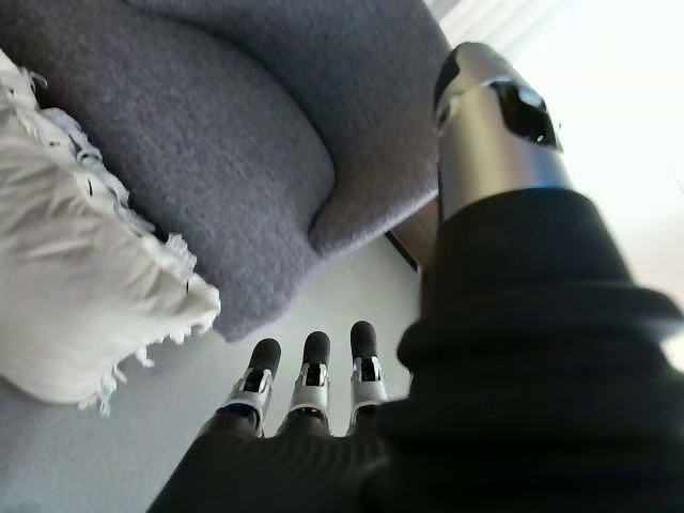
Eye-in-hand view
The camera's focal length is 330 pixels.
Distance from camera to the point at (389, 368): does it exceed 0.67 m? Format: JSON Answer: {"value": true}
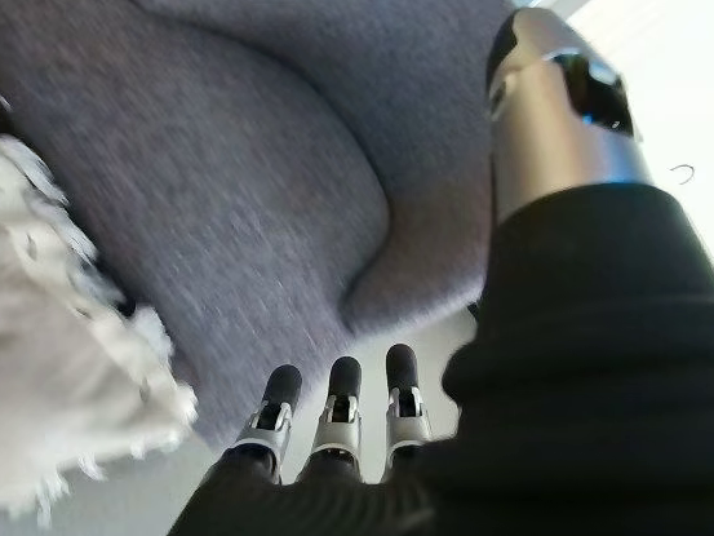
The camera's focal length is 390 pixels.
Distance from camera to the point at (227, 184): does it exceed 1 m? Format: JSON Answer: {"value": false}
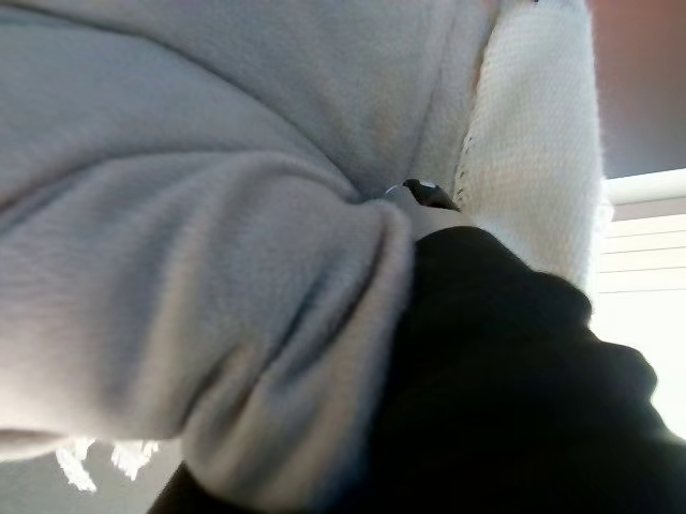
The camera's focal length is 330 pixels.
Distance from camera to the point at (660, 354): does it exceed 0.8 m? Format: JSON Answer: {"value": true}
